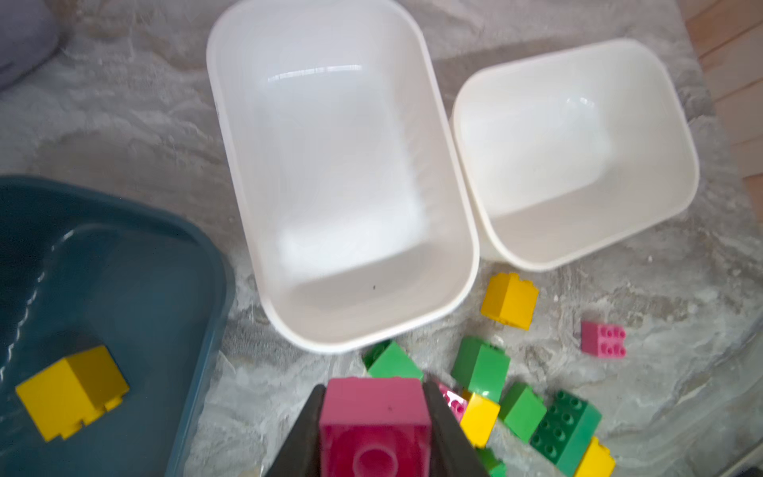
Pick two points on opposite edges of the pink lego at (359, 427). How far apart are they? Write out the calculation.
Real size: about 3.0 cm
Edges: (319, 427), (431, 427)
Apparent size = 431 - 319 = 112 px
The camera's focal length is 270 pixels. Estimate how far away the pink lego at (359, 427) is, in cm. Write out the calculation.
Distance from the camera = focal length * real size / apparent size = 270 * 3.0 / 112 = 7.2 cm
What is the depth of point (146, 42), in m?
0.237
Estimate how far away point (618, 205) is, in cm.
29.9
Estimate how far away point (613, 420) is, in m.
0.291
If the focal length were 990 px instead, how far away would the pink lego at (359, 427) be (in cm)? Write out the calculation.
Distance from the camera = focal length * real size / apparent size = 990 * 3.0 / 112 = 26.5 cm
